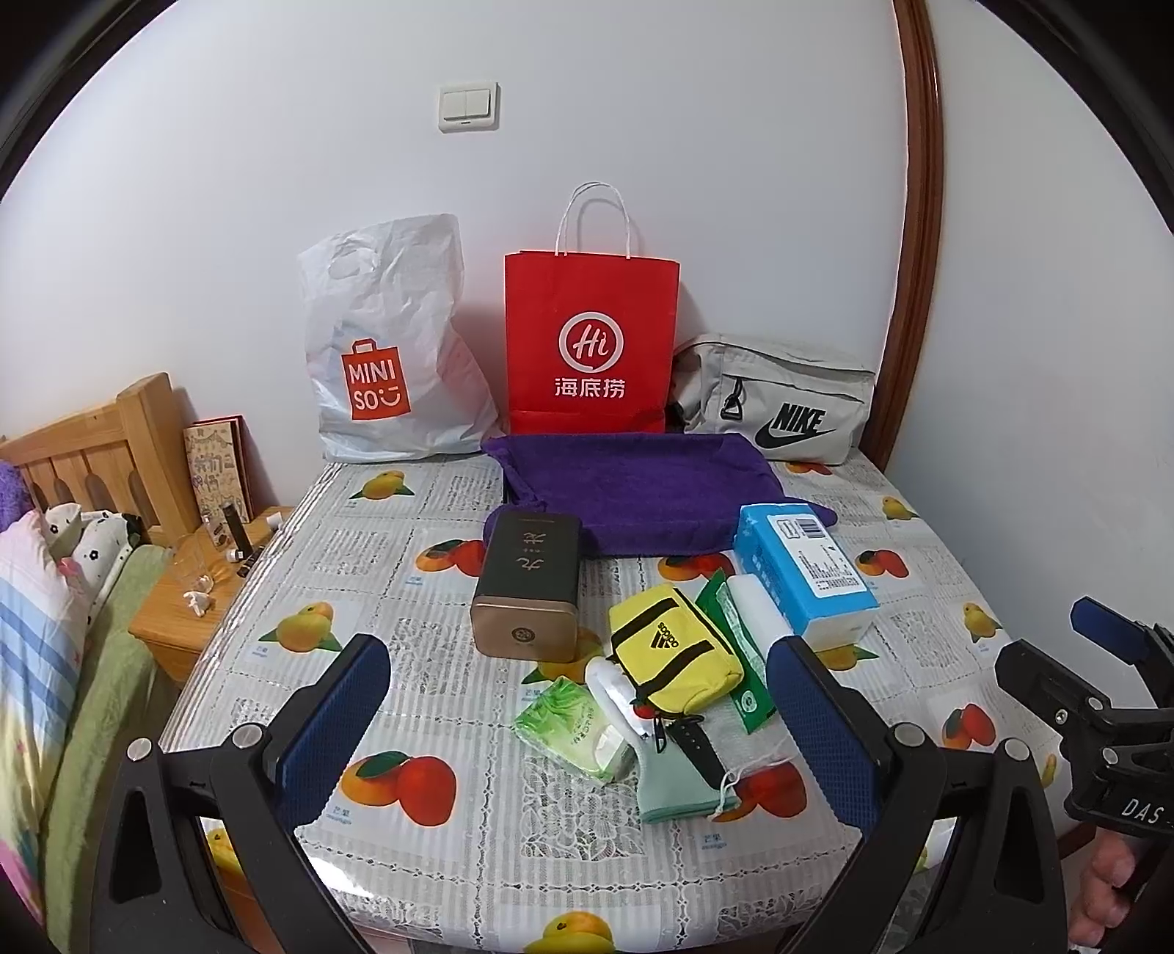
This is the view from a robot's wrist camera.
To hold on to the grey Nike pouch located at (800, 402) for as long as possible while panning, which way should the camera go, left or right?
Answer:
right
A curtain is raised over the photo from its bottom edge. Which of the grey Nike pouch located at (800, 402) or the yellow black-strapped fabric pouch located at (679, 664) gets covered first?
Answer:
the yellow black-strapped fabric pouch
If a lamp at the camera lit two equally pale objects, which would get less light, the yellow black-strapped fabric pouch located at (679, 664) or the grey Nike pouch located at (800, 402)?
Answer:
the grey Nike pouch
